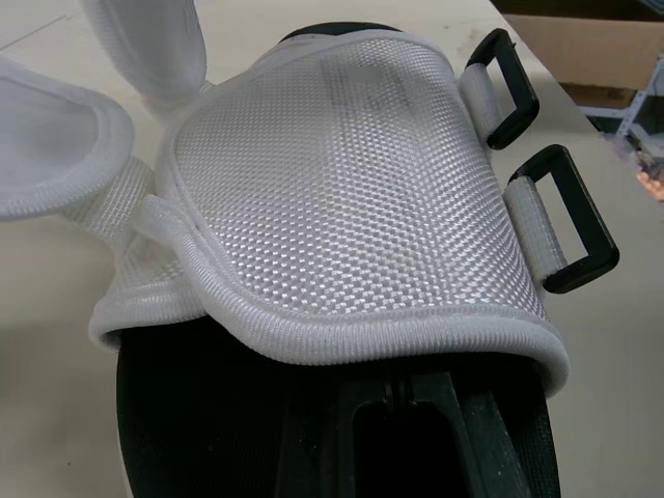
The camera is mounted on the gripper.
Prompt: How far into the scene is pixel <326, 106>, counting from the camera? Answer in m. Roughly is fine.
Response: 0.09 metres

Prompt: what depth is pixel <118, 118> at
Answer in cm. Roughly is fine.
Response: 10 centimetres

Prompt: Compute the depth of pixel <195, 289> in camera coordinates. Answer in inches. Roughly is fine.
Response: 3 inches

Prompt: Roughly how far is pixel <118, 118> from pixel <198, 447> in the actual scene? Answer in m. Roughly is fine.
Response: 0.08 metres

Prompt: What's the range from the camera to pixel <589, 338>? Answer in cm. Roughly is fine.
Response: 12 centimetres

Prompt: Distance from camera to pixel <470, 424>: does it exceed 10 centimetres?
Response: No

